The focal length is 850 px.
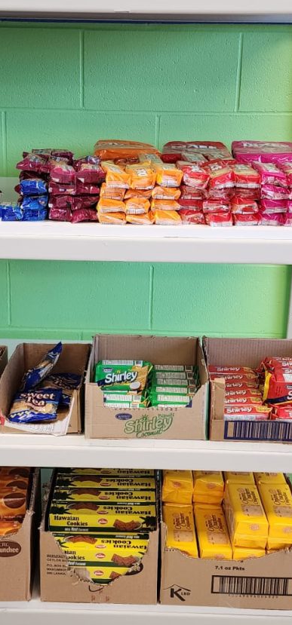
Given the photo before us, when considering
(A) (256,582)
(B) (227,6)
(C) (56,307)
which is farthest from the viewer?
(C) (56,307)

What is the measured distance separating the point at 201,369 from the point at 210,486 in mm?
397

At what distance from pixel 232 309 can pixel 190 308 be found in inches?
5.4

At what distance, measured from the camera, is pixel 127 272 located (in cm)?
277

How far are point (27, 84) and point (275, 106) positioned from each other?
2.49 feet

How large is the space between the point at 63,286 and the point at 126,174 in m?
0.78

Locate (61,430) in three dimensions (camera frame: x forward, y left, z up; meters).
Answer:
(2.24, 0.22, -0.31)

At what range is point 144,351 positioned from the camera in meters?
2.58

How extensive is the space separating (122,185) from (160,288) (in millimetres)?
757

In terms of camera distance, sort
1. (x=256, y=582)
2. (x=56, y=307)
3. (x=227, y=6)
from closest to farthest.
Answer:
(x=227, y=6)
(x=256, y=582)
(x=56, y=307)

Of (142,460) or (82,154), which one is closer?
(142,460)

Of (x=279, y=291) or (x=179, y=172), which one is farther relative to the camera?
(x=279, y=291)

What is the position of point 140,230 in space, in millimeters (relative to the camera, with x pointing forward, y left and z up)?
(2080, 13, 199)

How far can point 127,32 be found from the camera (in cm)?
257

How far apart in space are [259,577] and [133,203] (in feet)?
3.52

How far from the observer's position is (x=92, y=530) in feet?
7.73

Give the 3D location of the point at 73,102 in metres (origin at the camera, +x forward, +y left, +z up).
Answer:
(2.62, 0.22, 0.64)

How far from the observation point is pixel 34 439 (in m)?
2.24

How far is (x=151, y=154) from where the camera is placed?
2.30m

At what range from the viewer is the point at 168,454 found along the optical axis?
7.30 feet

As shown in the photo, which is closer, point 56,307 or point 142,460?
point 142,460

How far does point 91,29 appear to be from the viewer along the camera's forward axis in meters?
2.56

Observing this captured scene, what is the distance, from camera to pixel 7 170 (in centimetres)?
268
